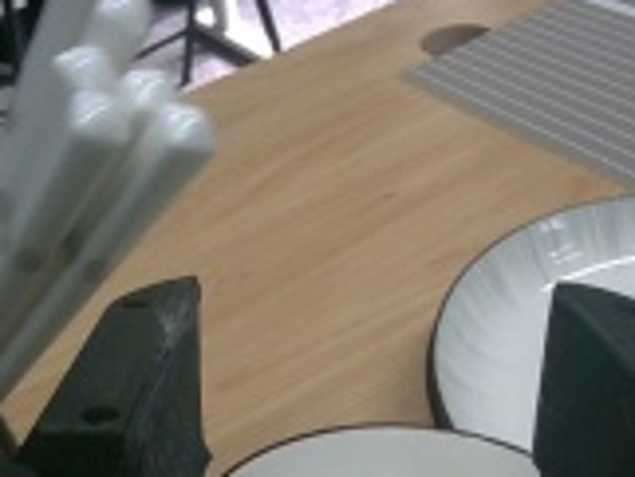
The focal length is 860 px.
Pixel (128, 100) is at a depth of 11.1 cm.
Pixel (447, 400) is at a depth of 28.5 cm.
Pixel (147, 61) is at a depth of 208.5 cm.
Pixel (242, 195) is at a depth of 47.0 cm.
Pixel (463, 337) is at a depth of 31.7 cm.
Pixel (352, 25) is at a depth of 62.1 cm.
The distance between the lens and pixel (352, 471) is 21.9 cm.
